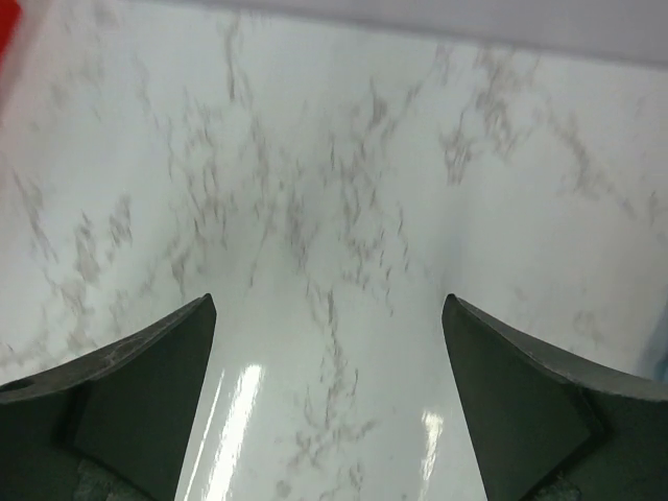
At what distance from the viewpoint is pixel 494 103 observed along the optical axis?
360 millimetres

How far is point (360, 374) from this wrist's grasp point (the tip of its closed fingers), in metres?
0.206

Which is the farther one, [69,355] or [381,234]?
[69,355]

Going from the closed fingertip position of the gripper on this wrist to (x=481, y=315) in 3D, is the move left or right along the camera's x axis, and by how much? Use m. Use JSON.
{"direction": "right", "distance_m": 0.048}

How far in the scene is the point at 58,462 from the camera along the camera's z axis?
6.6 centimetres

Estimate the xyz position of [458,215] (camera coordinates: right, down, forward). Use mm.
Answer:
(108, -31, 347)

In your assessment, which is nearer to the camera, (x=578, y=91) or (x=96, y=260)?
(x=578, y=91)

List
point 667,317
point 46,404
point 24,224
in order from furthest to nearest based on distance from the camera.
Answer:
point 24,224
point 667,317
point 46,404

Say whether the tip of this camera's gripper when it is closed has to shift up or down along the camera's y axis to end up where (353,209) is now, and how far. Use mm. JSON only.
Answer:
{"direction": "up", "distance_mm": 58}

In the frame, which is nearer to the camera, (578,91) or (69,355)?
(578,91)

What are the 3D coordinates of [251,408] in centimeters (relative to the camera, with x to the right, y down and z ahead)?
(-6.9, 13.4, 34.7)

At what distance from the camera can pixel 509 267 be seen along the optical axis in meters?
0.333

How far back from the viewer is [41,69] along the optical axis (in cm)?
45.4

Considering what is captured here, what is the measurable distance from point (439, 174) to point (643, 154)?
164mm

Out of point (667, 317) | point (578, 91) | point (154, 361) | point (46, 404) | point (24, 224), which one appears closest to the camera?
point (46, 404)

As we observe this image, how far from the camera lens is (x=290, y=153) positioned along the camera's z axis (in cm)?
38.4

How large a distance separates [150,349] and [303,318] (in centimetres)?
25.7

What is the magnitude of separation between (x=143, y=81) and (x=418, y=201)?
1.033 feet

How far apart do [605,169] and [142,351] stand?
37.3 cm

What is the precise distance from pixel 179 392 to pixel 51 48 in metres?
0.514

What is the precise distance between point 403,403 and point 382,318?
0.069 meters

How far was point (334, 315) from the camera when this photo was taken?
1.147 feet

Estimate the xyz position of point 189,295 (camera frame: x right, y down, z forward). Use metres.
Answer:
(-0.131, 0.041, 0.375)

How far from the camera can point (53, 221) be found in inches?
16.32

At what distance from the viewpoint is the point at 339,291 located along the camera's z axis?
0.352m

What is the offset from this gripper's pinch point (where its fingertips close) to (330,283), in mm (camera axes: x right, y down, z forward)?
(0, 7, 206)

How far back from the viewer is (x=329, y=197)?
0.370 metres
